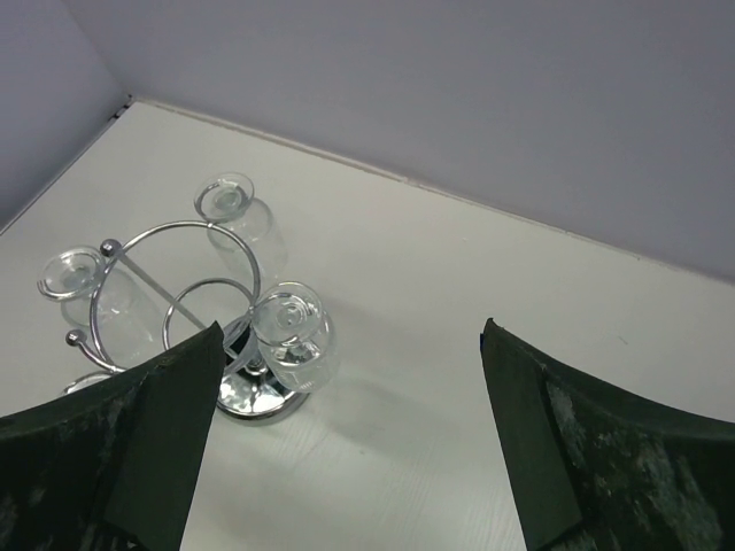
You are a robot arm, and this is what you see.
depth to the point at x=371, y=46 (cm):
53.9
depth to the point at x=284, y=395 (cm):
54.1
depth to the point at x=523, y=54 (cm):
45.9
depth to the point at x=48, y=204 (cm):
76.2
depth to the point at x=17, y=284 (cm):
68.4
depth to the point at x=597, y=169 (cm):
53.2
